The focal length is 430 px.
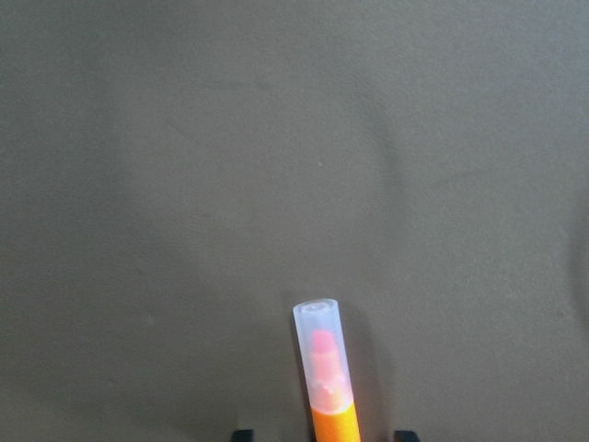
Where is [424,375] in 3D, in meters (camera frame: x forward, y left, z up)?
(0.158, -0.048, -0.056)

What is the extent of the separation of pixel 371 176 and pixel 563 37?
80 mm

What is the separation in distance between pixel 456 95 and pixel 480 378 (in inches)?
4.05

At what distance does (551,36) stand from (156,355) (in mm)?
180

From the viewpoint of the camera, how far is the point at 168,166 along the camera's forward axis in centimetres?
15.3

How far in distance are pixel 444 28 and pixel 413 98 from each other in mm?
25

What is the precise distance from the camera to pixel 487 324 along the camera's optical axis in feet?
0.511

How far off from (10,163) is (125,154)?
0.140ft

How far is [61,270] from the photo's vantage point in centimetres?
15.8

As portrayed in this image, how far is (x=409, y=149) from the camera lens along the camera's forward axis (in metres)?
0.150

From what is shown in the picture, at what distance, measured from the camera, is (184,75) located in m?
0.150

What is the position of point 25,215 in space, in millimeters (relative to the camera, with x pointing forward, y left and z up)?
(157, 99, 3)

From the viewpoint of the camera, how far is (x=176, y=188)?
15.4 centimetres

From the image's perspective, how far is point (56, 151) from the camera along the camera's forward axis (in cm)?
15.4

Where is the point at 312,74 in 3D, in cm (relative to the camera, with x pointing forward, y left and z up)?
(14.9, -0.6, 5.2)

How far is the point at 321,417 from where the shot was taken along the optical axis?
0.152 metres

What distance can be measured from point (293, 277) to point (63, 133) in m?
0.097

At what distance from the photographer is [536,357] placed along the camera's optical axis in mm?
156
